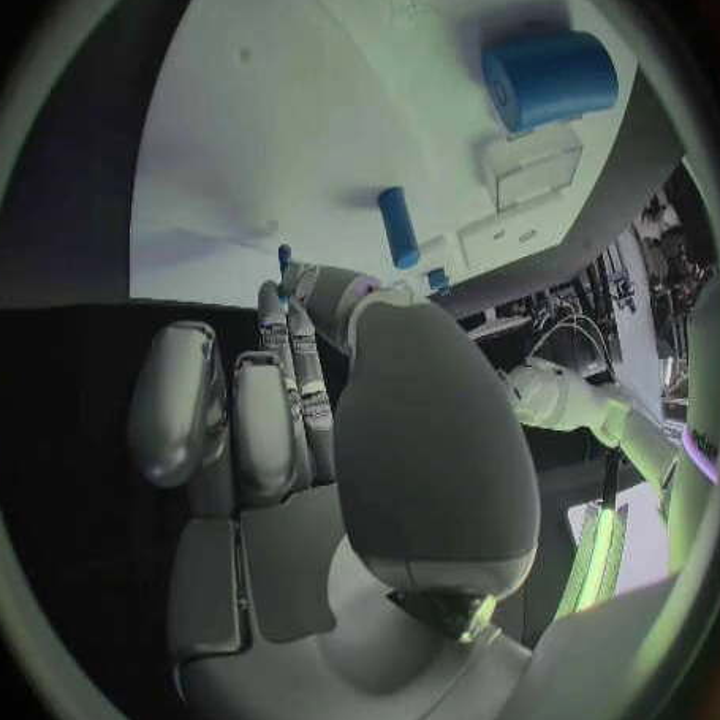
which one is more distant pixel 323,230 or pixel 323,189
The more distant is pixel 323,230.
Can you tell how far pixel 393,146 is from the camera (inches)?
That's 3.5 inches.
At what distance from the camera does pixel 426,253 appear (inches)?
Looks like 8.1 inches.
What distance is pixel 402,219 from the camera at (inches)?
4.2 inches or so.
Estimate the camera's range to pixel 508,160. Measure in inches.
I'd say 3.4 inches.
Next, the distance between pixel 393,146 and pixel 426,253. Measure in inches.
5.0 inches
the depth at pixel 178,203 (inches)?
Depth: 2.8 inches.
